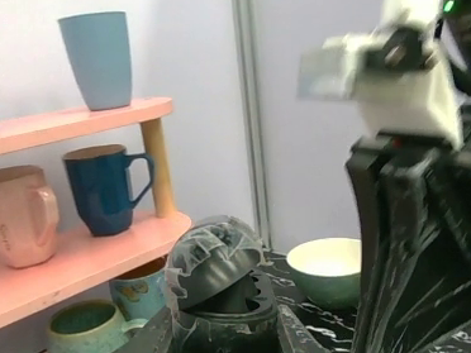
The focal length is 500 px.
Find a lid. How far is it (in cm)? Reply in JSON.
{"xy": [220, 249], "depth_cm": 12.0}
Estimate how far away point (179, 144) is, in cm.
92.9
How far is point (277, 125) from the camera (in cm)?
101.5
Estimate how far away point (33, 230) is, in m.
0.57
